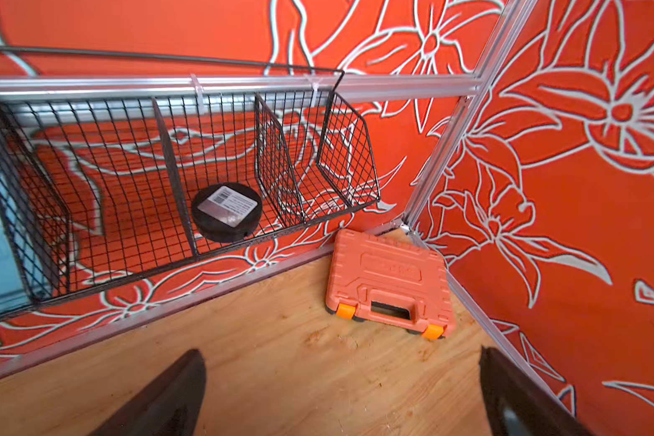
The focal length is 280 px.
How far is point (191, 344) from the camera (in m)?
0.492
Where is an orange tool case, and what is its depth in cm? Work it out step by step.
Location: (388, 286)
Edge pixels: (330, 269), (450, 298)
Apparent size = sqrt((450 - 330)**2 + (298 - 269)**2) = 123 px
Physical size ~ 26.6 cm
Distance from the camera = focal length * physical size / apparent size = 280 * 26.6 / 123 = 60.6 cm
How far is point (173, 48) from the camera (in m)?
0.290
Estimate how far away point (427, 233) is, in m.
0.841
